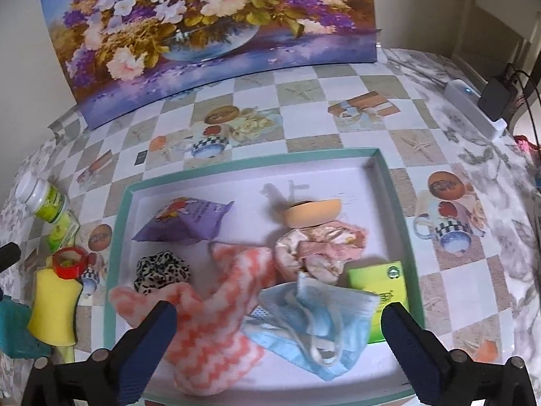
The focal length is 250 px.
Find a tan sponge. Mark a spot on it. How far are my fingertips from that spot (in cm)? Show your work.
Where the fingertips would meet: pixel (278, 297), depth ~ 12.9 cm
Tan sponge: pixel (313, 211), depth ~ 19.1 cm
Forward = object depth - fingertip depth = 19.1 - 12.9 = 6.2 cm
Right of the fingertips ~ 2.7 cm
Down from the fingertips ~ -5.1 cm
Distance = sqrt(forward**2 + right**2 + down**2) = sqrt(6.2**2 + 2.7**2 + (-5.1)**2) = 8.5 cm
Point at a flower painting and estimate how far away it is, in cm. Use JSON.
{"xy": [209, 25], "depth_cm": 28.0}
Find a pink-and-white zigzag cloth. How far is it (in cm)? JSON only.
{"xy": [209, 329], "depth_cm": 16.0}
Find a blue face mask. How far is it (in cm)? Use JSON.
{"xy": [313, 321], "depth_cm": 15.3}
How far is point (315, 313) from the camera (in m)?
0.152
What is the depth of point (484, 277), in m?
0.187
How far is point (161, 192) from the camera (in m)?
0.272
